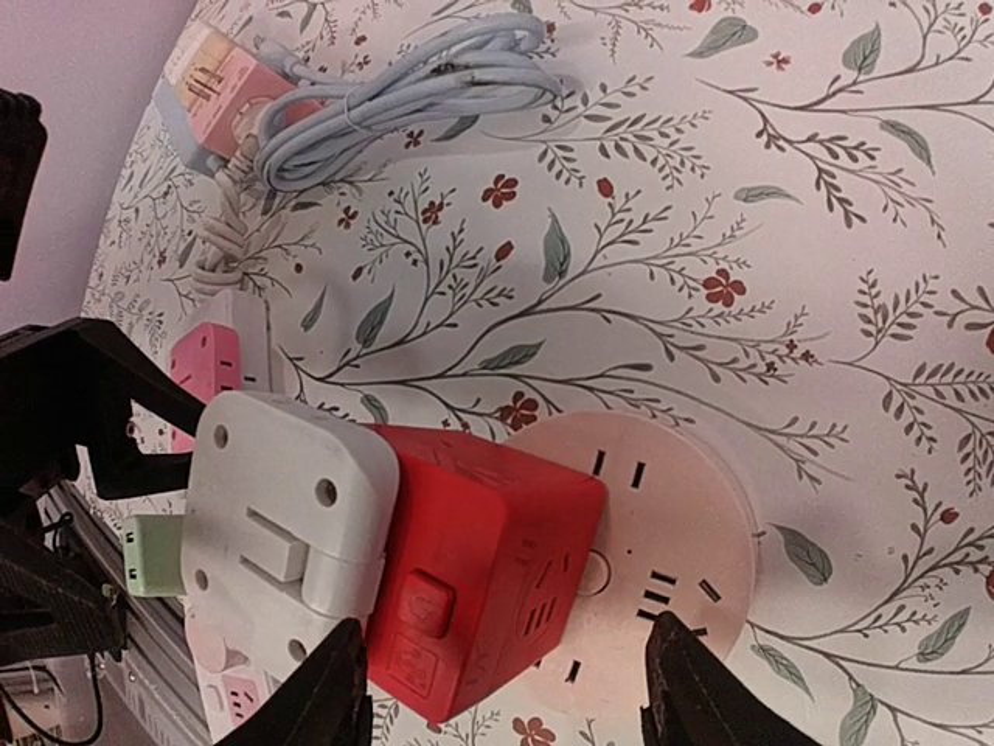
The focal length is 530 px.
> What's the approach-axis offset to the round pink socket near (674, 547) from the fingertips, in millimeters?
43 millimeters or so.
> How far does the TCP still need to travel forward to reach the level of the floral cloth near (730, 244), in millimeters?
The floral cloth near (730, 244): 112 millimeters.
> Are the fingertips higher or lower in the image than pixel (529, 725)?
In the image, the fingertips appear higher than pixel (529, 725).
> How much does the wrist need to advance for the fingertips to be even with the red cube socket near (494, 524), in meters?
Something like 0.017 meters.
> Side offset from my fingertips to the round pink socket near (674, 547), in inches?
From here, 1.9 inches to the right.
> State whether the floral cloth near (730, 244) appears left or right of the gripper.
The floral cloth near (730, 244)? right.
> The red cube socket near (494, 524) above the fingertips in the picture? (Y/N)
Y.
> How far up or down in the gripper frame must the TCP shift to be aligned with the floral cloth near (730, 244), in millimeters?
Move the gripper 55 millimeters up.
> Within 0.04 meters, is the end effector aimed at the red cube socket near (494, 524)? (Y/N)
Y
